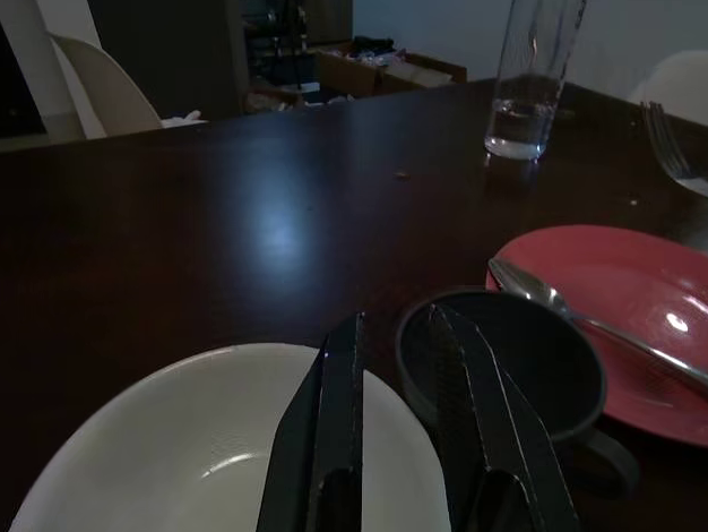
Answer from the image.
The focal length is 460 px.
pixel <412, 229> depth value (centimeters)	42.8
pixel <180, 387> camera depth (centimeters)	22.1
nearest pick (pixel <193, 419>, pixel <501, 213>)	pixel <193, 419>
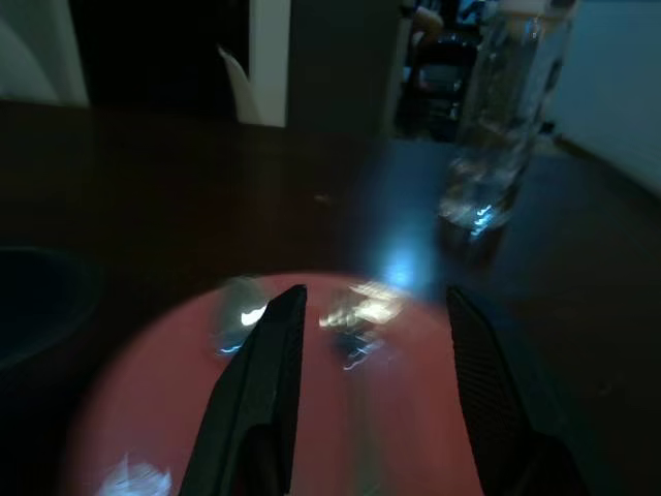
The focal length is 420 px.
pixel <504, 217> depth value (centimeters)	42.1
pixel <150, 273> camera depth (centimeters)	29.7
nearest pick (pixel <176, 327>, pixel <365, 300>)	pixel <176, 327>
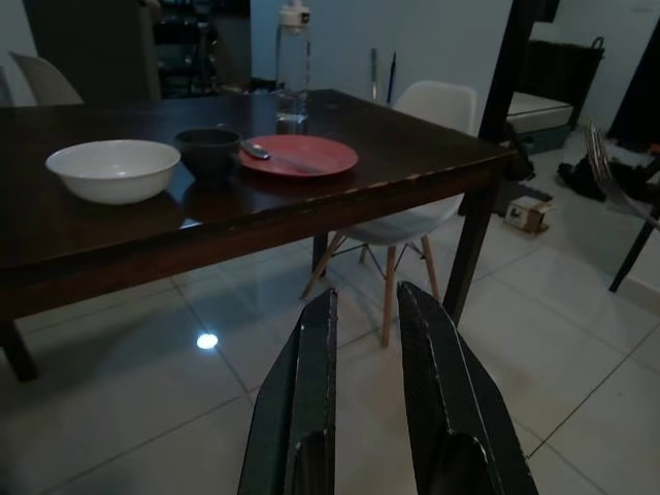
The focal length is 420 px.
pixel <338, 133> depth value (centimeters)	89.0
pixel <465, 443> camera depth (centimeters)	6.6
